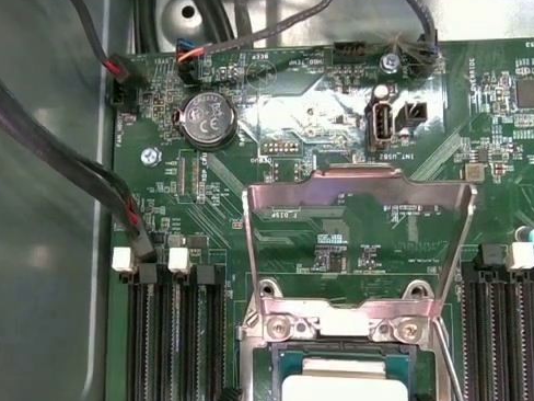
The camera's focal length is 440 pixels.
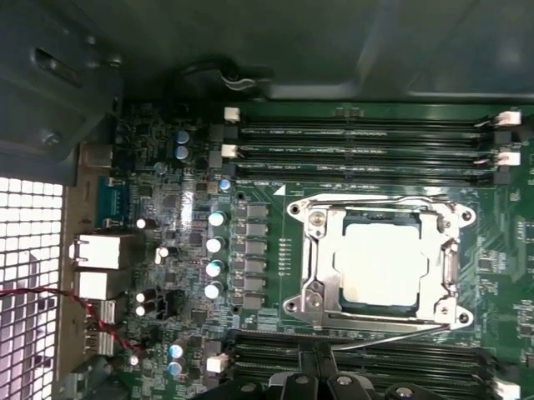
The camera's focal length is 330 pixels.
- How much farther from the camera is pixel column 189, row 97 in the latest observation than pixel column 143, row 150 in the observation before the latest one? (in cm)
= 3.1
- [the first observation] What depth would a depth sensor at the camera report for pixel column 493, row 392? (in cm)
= 15.9
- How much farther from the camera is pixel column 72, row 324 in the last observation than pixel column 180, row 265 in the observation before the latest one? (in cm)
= 3.2
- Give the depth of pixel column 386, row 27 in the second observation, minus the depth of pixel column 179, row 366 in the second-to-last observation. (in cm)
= -3.8
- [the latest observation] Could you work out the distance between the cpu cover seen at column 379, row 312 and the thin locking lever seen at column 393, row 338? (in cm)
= 1.8
